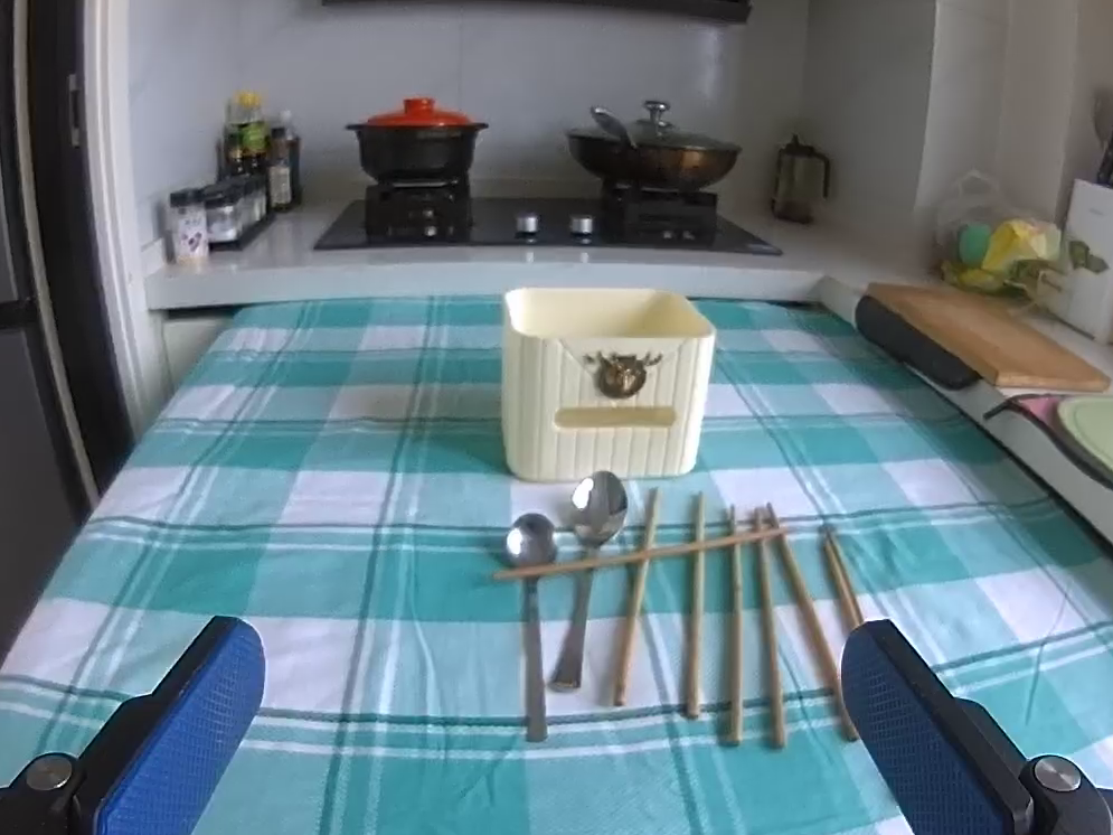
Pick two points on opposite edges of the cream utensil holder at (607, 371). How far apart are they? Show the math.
Actual span ≈ 16.1 cm
Edge pixels: (502, 385), (706, 387)
Span in the image = √((706 - 502)² + (387 - 385)²) = 204 px
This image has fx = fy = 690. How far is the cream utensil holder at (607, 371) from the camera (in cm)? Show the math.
Depth = focal length · actual span / span in the image = 690 · 16.1 / 204 = 54.5 cm
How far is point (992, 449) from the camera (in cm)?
64.5
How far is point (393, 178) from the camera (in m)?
1.11
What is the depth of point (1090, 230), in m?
0.84
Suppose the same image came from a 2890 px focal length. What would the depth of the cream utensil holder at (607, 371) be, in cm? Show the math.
Depth = focal length · actual span / span in the image = 2890 · 16.1 / 204 = 228.1 cm
